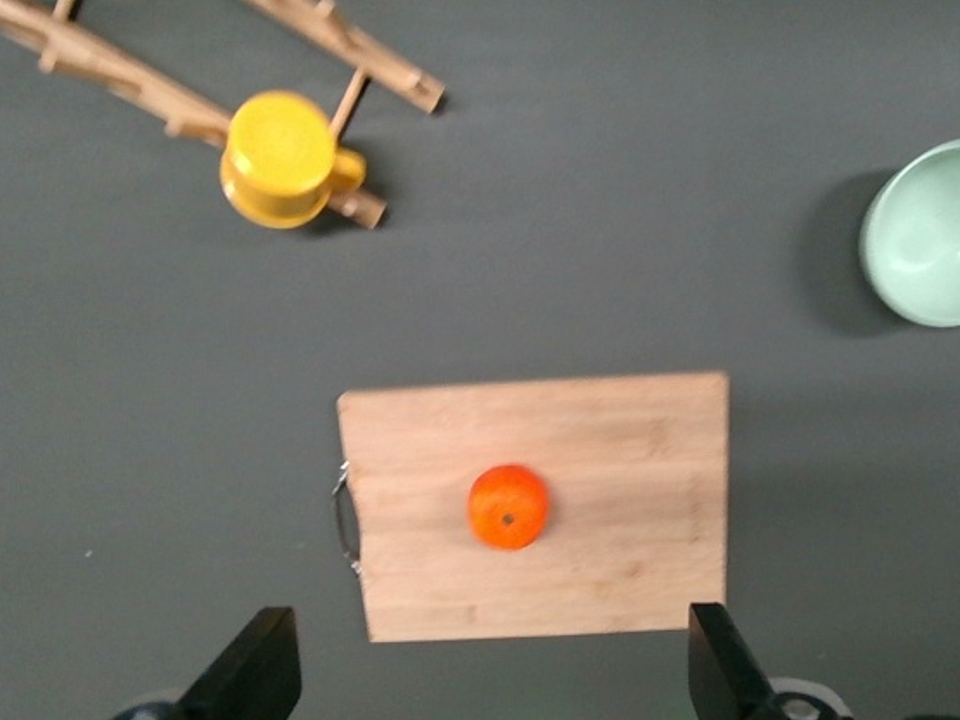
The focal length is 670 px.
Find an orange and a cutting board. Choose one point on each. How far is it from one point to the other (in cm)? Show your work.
Orange: pixel (507, 499), depth ≈ 53.6 cm
Cutting board: pixel (630, 449), depth ≈ 57.8 cm
Offset across the image ≈ 11.0 cm
Depth offset = 57.8 - 53.6 = 4.2 cm
Straight-line distance = √(offset across the image² + depth offset²) = √(11.0² + 4.2²) = 11.8 cm
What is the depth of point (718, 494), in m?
0.588
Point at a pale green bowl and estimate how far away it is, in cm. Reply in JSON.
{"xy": [957, 231], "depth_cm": 53.4}
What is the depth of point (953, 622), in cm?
63.2
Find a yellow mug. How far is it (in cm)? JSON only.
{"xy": [284, 163], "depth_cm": 43.6}
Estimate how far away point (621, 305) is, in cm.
56.3
